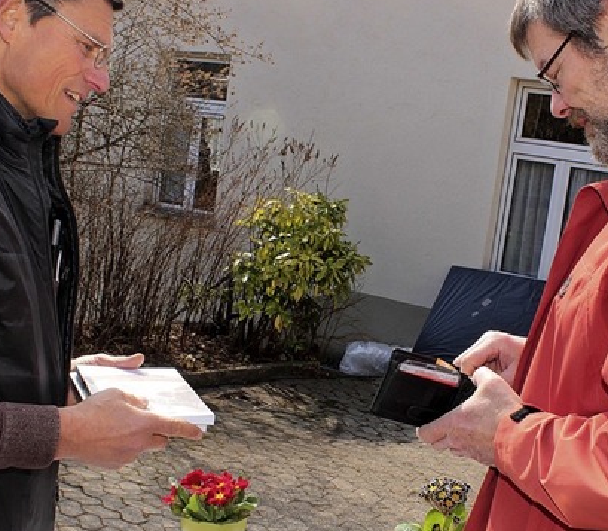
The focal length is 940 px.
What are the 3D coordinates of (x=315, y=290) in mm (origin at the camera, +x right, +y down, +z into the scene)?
(115, 245, 9021)

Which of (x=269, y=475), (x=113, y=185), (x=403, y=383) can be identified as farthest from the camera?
(x=113, y=185)

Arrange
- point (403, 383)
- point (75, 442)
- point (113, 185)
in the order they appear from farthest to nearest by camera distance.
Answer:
point (113, 185), point (403, 383), point (75, 442)

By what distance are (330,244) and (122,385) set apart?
692cm

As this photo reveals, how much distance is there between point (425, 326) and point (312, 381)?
4.20 feet

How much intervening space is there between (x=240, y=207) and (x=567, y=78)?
25.0 ft

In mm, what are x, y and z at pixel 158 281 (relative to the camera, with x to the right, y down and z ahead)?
(-1360, 155, 8759)

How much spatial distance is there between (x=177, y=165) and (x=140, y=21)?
1.38m

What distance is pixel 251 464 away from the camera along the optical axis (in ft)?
20.8

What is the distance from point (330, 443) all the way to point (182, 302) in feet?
8.85

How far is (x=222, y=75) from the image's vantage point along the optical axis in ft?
36.6

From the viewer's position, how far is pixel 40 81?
1.92 meters

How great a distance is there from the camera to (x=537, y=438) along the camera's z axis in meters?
1.54

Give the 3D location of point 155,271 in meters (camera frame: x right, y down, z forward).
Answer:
(-1.39, 0.06, 8.76)

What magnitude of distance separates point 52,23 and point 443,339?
770 centimetres

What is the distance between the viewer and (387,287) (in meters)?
10.3

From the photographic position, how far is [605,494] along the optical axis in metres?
1.40

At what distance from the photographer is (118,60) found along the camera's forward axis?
8551 mm

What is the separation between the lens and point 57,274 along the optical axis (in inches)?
79.8

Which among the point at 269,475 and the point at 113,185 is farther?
the point at 113,185

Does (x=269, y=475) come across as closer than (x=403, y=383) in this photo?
No

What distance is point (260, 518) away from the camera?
5393 millimetres

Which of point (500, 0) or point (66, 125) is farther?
point (500, 0)
